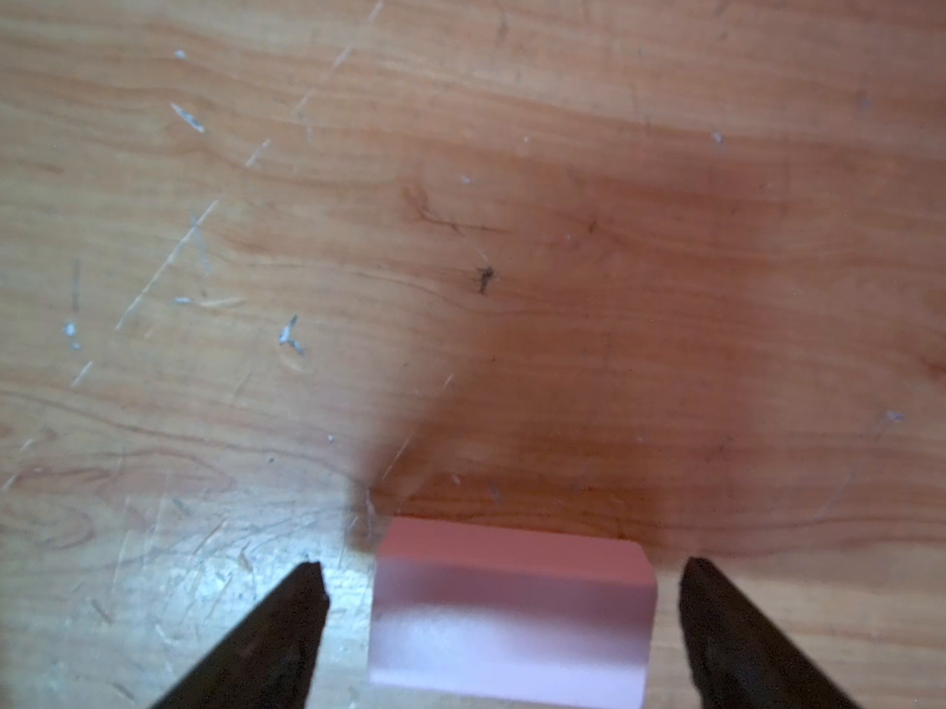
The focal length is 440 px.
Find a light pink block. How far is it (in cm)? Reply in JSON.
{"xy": [510, 623], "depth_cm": 8.5}
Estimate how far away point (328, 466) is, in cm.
10.7
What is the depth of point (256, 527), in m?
0.11
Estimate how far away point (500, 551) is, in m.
0.09
